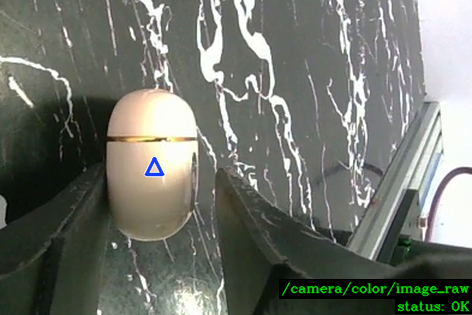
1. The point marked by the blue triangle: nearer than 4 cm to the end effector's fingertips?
yes
